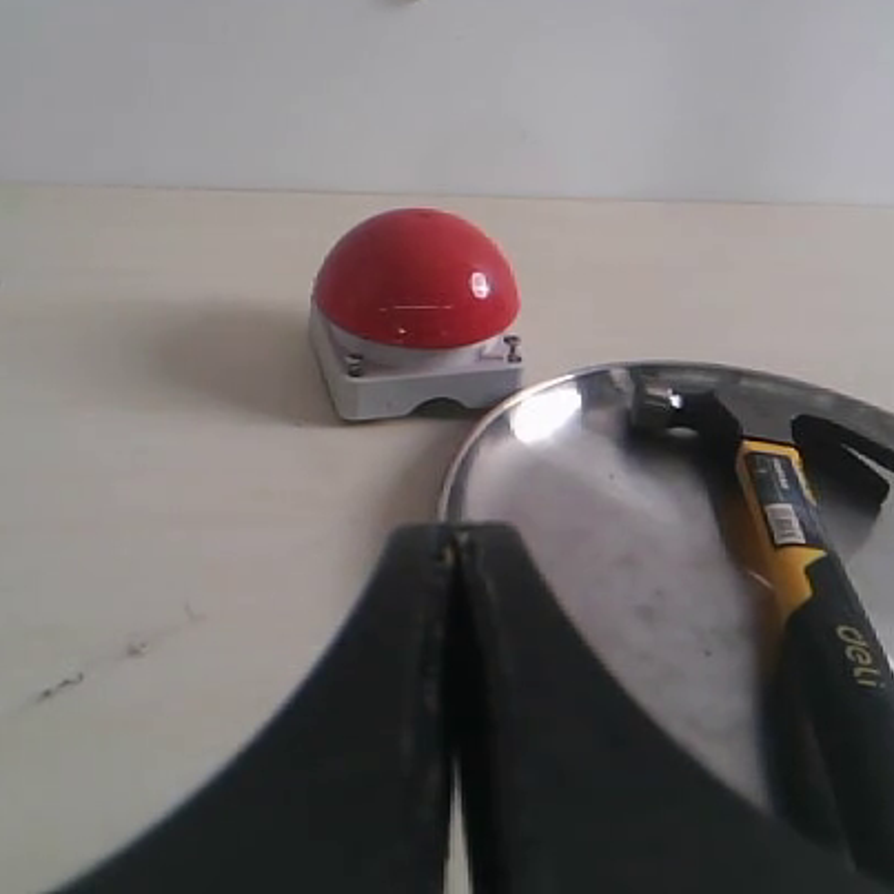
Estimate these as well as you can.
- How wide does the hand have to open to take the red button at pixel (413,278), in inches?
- roughly 3.4 in
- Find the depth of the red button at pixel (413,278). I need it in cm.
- roughly 46.1 cm
